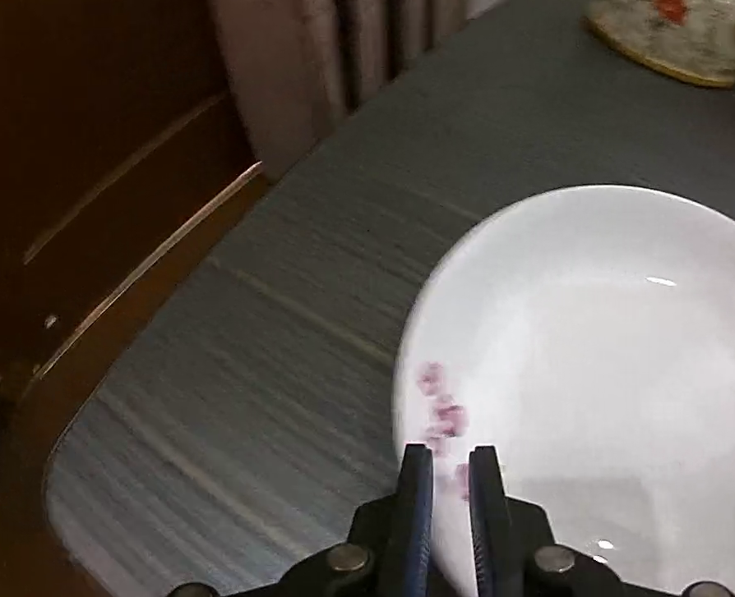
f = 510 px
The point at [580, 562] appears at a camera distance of 6.7 cm.
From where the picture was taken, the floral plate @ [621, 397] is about 16.0 cm away.
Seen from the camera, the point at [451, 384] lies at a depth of 15.4 cm.
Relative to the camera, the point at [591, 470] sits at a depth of 14.8 cm.
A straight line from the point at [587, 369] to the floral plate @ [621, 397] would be 1.6 cm long.
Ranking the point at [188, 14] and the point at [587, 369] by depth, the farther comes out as the point at [188, 14].
